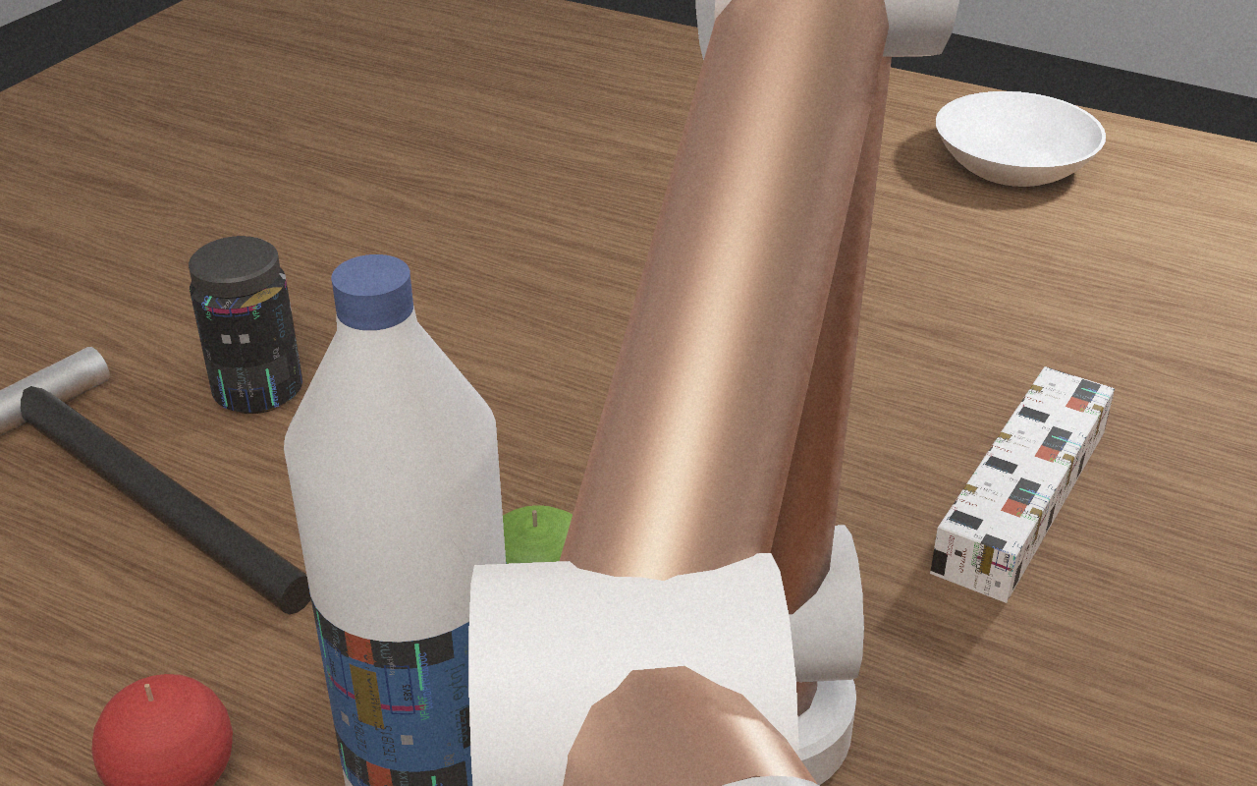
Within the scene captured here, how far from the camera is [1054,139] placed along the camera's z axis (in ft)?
4.28

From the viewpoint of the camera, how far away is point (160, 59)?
58.01 inches

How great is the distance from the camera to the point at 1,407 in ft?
3.20

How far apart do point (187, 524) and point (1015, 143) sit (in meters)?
0.80

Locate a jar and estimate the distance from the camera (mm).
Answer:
(245, 324), 959 mm

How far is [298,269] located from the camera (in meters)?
1.16

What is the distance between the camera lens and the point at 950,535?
0.86 m

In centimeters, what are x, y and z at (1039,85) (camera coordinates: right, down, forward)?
(89.3, -66.7, 320.7)

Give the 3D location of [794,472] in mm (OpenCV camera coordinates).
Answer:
(72, 34, 638)

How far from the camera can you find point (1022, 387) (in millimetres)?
1030

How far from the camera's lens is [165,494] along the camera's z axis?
903 mm

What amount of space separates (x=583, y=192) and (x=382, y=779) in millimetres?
673

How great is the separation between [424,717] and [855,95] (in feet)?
1.13

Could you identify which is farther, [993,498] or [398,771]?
[993,498]

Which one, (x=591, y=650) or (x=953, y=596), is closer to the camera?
(x=591, y=650)

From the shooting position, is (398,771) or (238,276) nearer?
(398,771)

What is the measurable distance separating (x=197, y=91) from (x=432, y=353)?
3.055 feet

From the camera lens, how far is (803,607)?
2.283ft

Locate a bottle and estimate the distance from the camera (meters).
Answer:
[394,531], 0.590 meters
